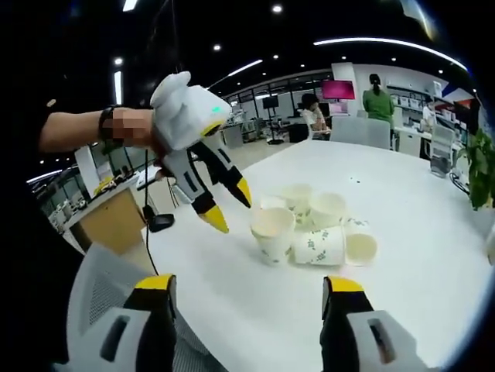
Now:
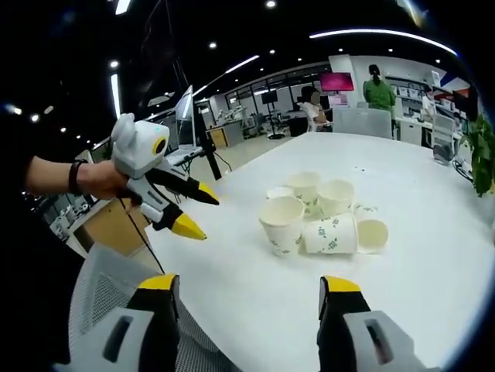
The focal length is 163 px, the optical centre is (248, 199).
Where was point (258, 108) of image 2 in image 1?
[259, 112]
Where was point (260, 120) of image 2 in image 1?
[260, 125]
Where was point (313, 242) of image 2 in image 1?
[302, 254]
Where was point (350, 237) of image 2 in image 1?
[339, 250]
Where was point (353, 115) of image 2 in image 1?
[352, 124]
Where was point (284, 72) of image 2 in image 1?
[286, 77]
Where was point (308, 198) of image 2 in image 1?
[301, 210]
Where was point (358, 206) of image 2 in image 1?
[349, 219]
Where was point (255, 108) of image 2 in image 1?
[256, 113]
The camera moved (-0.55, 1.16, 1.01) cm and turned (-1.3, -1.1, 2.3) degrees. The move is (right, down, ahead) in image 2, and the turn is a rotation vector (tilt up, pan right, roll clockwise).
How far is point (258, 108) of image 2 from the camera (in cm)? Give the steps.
In image 1: (259, 112)
Lens distortion: too large to triangulate
Estimated depth ≈ 505.6 cm
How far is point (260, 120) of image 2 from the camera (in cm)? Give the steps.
In image 1: (260, 125)
Lens distortion: too large to triangulate
Estimated depth ≈ 501.7 cm
